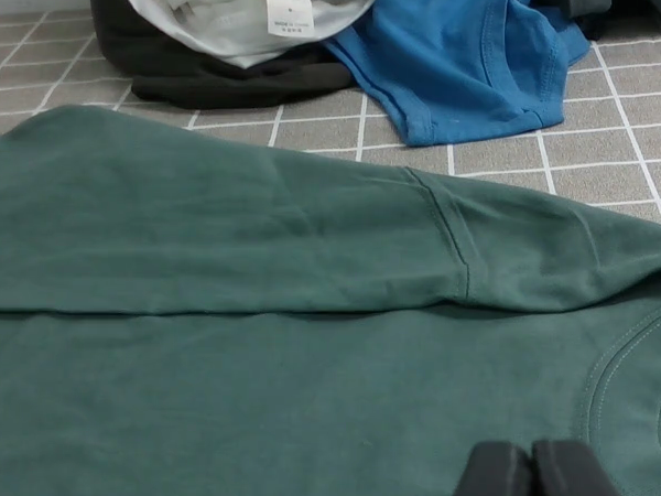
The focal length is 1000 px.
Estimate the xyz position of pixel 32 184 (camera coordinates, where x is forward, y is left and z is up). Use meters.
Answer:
(0.514, 0.141, 0.030)

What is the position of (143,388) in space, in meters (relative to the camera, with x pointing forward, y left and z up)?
(0.388, 0.068, -0.052)

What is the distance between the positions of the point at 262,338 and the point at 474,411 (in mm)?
95

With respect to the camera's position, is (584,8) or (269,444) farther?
(584,8)

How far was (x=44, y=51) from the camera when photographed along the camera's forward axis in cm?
71.2

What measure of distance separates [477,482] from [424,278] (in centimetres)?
31.0

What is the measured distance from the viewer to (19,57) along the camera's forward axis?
27.76 inches

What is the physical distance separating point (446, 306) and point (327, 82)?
227 millimetres

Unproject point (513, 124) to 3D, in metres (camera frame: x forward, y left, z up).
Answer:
(0.528, -0.097, 0.067)

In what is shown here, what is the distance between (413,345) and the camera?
390mm

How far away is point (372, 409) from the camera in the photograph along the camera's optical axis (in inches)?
14.27

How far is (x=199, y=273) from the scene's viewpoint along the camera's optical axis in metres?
0.439

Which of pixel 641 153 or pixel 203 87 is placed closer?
pixel 641 153

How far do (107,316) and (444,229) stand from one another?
0.143m

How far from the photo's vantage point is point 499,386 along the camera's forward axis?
0.362 m

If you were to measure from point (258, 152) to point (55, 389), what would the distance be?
158 millimetres

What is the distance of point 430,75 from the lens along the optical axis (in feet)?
1.848

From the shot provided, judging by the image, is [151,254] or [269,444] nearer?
[269,444]

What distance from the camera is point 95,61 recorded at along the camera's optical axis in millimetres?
685

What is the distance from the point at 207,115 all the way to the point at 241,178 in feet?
0.409

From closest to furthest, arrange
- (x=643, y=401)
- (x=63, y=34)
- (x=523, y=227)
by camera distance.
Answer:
(x=643, y=401) → (x=523, y=227) → (x=63, y=34)

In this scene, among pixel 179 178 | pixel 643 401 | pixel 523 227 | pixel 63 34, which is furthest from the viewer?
pixel 63 34

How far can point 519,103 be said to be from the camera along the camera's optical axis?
0.538 m
